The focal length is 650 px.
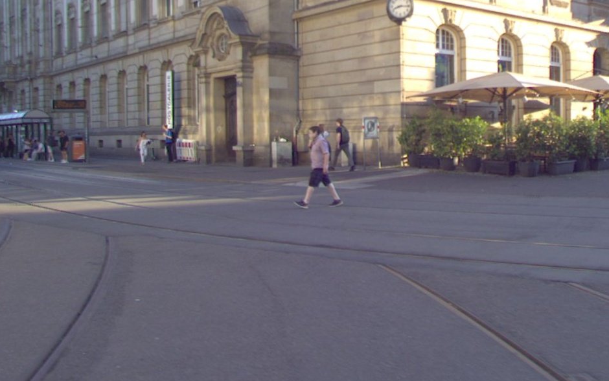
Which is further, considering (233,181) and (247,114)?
(247,114)

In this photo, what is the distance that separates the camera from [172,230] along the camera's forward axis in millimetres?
10440

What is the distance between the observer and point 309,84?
27.1 metres

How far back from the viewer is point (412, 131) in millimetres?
21864

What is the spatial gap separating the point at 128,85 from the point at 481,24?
23845 mm

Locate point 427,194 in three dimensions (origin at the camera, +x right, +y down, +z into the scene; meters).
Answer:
(2.81, 0.10, 14.56)

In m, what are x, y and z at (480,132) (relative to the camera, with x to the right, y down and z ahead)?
(5.43, -1.73, 19.39)

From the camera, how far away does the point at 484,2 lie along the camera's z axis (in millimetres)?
24728

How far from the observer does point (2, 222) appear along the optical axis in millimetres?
12093

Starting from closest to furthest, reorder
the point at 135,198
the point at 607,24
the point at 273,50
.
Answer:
the point at 135,198 → the point at 273,50 → the point at 607,24

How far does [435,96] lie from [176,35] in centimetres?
1648

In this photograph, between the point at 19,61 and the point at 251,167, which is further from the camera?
the point at 19,61

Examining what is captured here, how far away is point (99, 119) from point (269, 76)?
22.4 meters

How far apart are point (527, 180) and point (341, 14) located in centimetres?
1154

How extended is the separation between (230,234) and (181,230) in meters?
1.05

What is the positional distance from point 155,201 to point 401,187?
5838 millimetres

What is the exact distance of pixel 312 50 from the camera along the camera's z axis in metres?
26.7

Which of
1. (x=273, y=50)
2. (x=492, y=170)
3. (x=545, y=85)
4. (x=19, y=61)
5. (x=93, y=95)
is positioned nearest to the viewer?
(x=492, y=170)

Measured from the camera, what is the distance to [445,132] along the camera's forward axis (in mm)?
19885

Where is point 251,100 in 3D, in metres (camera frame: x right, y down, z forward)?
(-2.24, -3.76, 27.84)

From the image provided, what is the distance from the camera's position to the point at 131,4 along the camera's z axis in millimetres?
40070

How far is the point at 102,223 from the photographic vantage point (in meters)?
11.6

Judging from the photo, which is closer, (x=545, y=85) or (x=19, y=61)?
(x=545, y=85)
